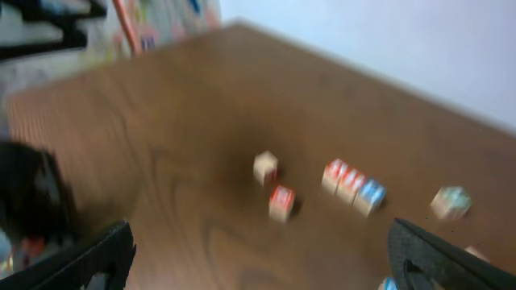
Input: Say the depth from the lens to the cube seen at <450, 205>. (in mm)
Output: Roughly 370 millimeters.
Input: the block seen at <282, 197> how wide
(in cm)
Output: Roughly 3.4 centimeters.
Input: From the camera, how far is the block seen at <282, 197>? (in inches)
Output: Roughly 15.4 inches.
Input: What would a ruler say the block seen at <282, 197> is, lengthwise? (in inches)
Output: Roughly 2.0 inches.
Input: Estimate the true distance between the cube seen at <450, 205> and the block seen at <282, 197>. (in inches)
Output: Roughly 9.4 inches.
